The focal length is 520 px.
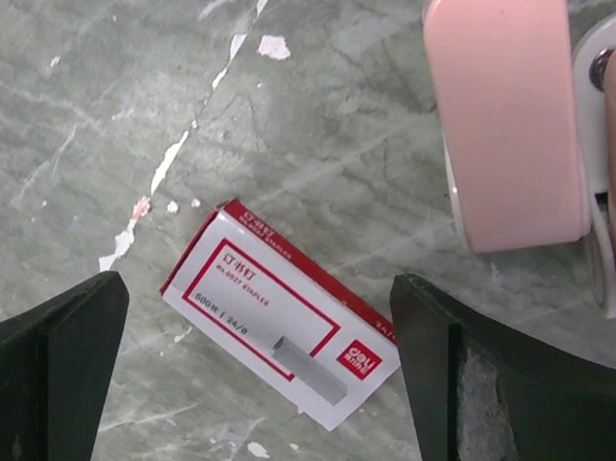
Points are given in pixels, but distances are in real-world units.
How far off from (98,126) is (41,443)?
0.332 ft

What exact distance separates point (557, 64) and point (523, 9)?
0.011 meters

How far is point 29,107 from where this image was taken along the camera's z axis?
0.168 m

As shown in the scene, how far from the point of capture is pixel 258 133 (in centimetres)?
14.9

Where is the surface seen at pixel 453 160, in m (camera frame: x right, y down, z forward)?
(0.028, -0.013, 0.101)

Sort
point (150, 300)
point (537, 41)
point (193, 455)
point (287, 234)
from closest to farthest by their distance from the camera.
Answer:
point (537, 41), point (287, 234), point (150, 300), point (193, 455)

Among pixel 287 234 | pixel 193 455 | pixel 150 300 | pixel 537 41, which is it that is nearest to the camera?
pixel 537 41

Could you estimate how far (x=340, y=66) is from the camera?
137 mm

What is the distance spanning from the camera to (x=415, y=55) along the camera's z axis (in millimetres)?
131

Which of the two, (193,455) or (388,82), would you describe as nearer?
(388,82)

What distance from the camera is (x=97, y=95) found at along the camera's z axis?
0.159m

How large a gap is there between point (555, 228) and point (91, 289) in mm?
103

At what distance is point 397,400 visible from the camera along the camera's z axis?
6.68 inches

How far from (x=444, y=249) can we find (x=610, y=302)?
0.143 feet

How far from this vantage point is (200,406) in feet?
0.638

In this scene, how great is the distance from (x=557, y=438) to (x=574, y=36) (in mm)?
94

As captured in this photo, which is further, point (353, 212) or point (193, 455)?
point (193, 455)

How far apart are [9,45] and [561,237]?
168 millimetres

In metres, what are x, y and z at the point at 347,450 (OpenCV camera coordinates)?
(0.013, 0.076, 0.183)

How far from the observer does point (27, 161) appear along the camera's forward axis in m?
0.176

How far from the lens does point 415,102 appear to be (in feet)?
0.444

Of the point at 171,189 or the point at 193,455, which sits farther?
the point at 193,455

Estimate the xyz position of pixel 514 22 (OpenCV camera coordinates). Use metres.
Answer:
(0.033, -0.033, 0.084)
